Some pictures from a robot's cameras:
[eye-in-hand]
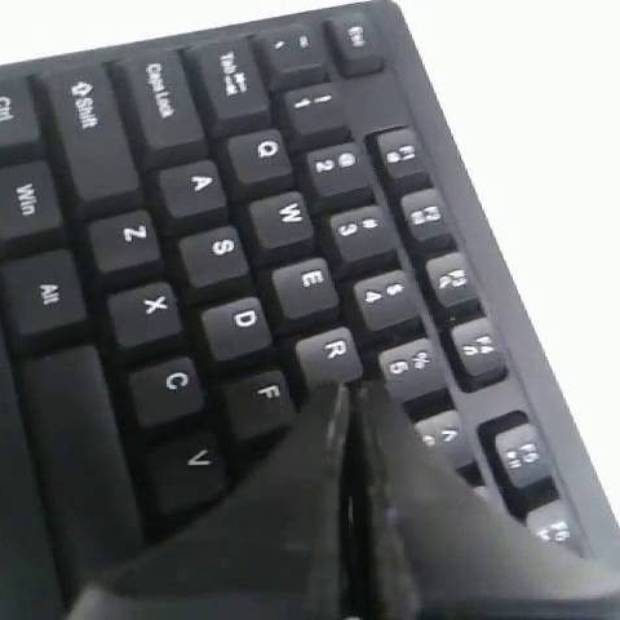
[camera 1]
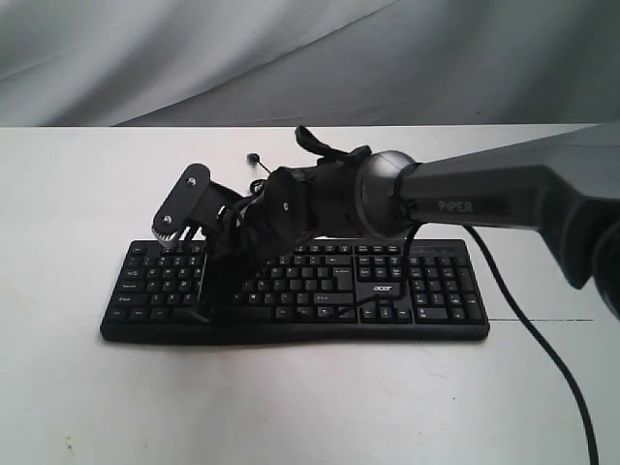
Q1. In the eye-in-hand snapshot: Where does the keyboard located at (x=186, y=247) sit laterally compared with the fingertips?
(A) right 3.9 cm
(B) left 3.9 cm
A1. B

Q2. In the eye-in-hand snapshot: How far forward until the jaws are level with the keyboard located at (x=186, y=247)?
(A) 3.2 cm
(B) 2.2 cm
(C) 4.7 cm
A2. C

